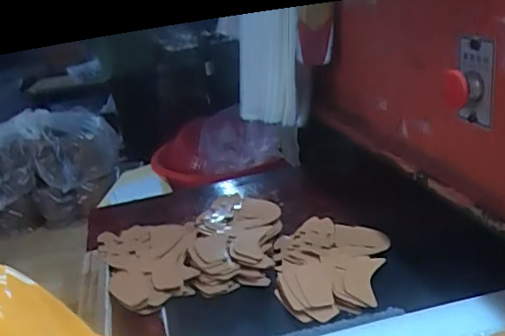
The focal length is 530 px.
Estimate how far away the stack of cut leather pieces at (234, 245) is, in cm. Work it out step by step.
Opposite edges: (226, 195), (226, 293)
Actual size ≈ 13.5 cm
Size in pixels = 293 − 195 = 98 px
Distance from the camera = focal length × actual size / size in pixels = 530 × 13.5 / 98 = 73.0 cm
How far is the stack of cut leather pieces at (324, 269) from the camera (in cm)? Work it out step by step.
Opposite edges: (273, 245), (390, 245)
Actual size ≈ 14.6 cm
Size in pixels = 390 − 273 = 117 px
Distance from the camera = focal length × actual size / size in pixels = 530 × 14.6 / 117 = 66.1 cm
